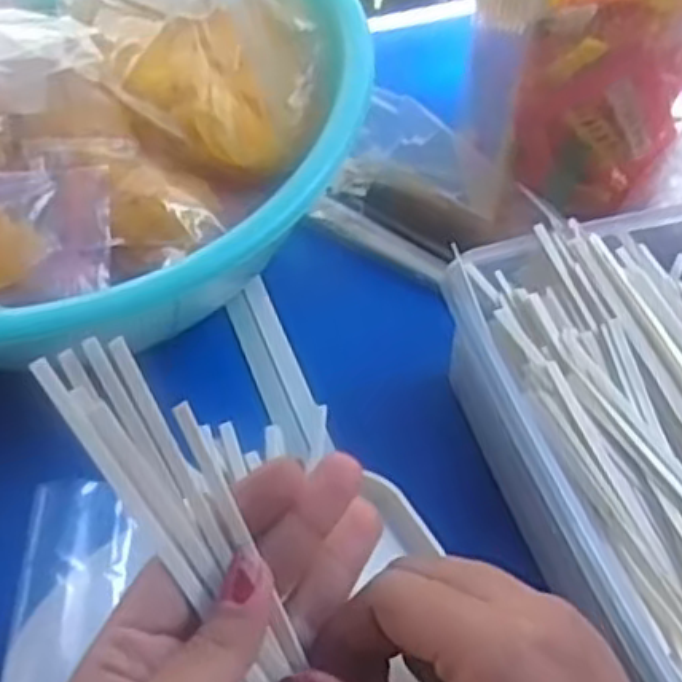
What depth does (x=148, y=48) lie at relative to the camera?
439mm

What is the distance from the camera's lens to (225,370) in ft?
1.549

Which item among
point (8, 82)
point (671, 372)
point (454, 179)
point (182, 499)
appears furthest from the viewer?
point (454, 179)

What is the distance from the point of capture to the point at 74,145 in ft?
1.389

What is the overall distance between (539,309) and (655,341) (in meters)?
0.050

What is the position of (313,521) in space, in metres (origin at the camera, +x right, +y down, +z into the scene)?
(-0.008, 0.055, 0.297)

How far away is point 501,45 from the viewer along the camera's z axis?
0.478 meters

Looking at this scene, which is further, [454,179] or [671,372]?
[454,179]

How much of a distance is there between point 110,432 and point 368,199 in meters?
0.269

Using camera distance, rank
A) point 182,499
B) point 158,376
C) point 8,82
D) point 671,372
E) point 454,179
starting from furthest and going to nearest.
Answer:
1. point 454,179
2. point 158,376
3. point 8,82
4. point 671,372
5. point 182,499

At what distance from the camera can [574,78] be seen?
44.7cm

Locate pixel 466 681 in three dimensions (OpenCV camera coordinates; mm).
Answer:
(33, 89, 253)

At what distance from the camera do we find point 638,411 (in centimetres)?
37.7

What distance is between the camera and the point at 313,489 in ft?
0.977

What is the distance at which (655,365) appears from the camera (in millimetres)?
387

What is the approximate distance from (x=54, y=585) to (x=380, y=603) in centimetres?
12.9

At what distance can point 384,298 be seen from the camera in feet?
1.635

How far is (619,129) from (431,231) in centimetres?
10.5

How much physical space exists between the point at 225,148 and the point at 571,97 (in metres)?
0.160

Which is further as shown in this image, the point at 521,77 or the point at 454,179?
the point at 454,179

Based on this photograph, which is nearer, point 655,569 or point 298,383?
point 655,569

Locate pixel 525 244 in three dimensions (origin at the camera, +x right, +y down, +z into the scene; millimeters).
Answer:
(80, -42, 427)

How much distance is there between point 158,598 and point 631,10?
31.2 centimetres
